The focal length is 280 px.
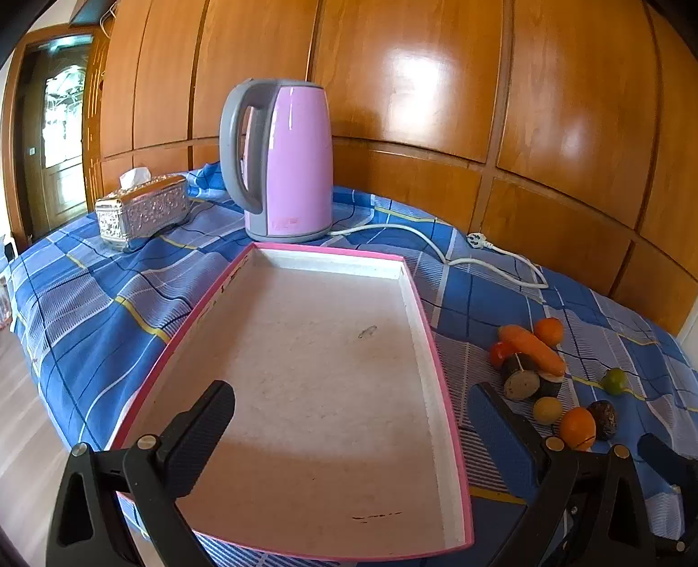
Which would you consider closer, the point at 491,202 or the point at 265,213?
the point at 265,213

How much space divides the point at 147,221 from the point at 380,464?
0.49 meters

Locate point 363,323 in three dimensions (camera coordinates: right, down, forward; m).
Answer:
(0.013, 0.037, 0.258)

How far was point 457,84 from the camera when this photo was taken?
39.4 centimetres

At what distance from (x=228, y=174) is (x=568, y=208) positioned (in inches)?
23.38

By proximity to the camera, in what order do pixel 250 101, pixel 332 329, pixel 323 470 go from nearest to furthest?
pixel 323 470
pixel 332 329
pixel 250 101

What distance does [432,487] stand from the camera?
0.12m

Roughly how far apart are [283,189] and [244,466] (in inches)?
13.08

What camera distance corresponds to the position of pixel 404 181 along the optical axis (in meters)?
0.52

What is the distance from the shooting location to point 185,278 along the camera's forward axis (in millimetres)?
290

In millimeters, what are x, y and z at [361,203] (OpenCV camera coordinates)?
(24, -161, 542)

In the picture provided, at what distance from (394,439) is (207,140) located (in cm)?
79.9

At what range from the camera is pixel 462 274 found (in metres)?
0.35

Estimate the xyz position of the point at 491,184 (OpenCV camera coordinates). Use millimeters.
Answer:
(275, -196, 464)

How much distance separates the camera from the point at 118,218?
1.088 ft

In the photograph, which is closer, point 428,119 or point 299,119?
point 299,119

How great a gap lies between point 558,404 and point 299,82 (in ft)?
1.52

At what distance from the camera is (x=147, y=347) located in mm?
186

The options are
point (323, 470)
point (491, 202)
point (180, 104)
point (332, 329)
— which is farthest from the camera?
point (180, 104)

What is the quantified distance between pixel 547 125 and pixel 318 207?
458 millimetres

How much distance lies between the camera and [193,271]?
1.005ft

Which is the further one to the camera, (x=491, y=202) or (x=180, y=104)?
(x=180, y=104)

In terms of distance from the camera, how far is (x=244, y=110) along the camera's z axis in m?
0.27
